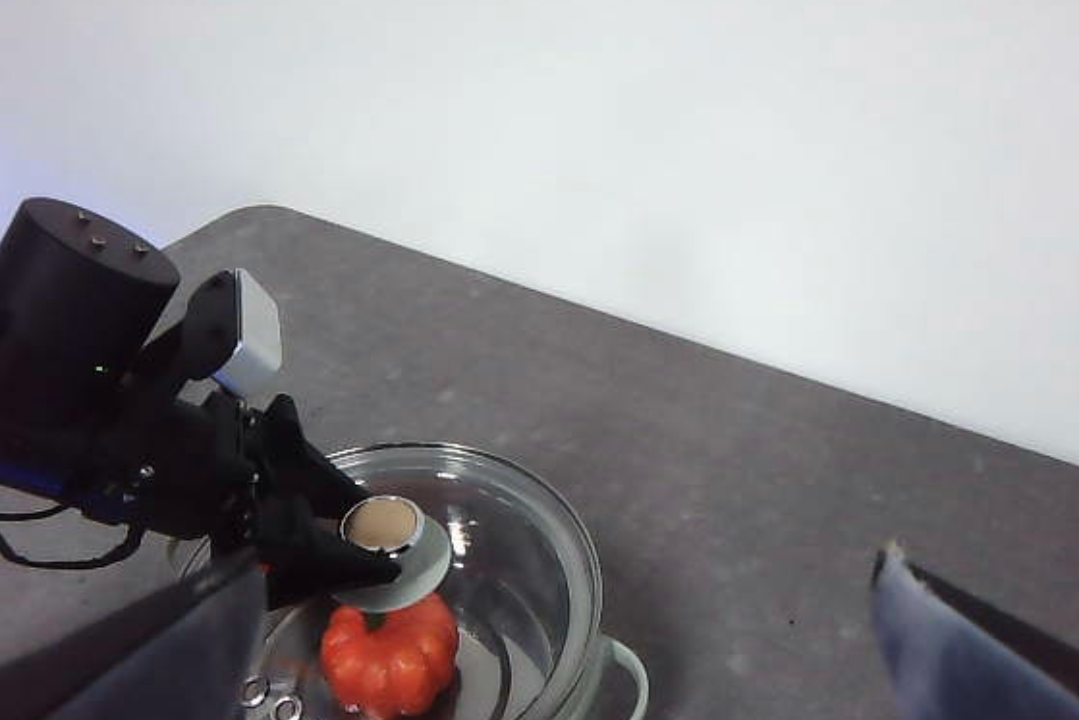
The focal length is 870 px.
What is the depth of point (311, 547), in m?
0.42
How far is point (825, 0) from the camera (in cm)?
66.5
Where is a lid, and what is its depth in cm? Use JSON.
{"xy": [520, 585], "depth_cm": 57.4}
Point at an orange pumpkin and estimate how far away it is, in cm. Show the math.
Location: (387, 663)
Endpoints: (324, 670), (455, 650)
Span in pixels = sqrt((455 - 324)^2 + (670 - 650)^2) = 133 px
True span ≈ 7.6 cm
Distance = focal length * true span / span in pixels = 870 * 7.6 / 133 = 49.7 cm
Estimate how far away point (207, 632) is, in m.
0.11
